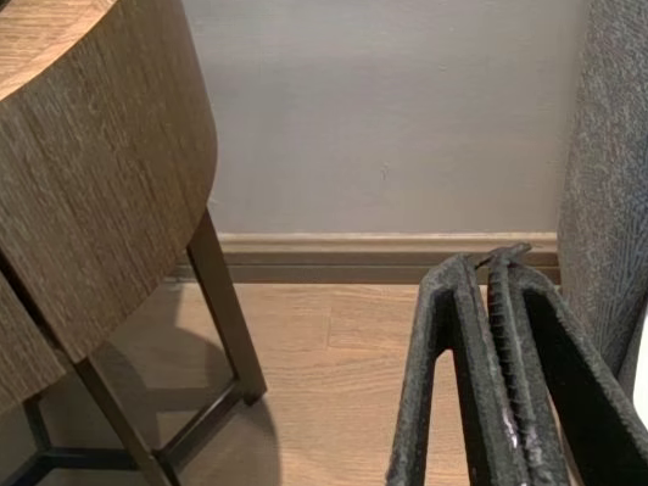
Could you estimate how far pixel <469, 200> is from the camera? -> 80.9 centimetres
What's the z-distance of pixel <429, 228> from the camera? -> 85.3 centimetres
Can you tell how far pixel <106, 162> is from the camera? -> 36.1 centimetres
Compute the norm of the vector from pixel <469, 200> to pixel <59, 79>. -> 54.9 centimetres
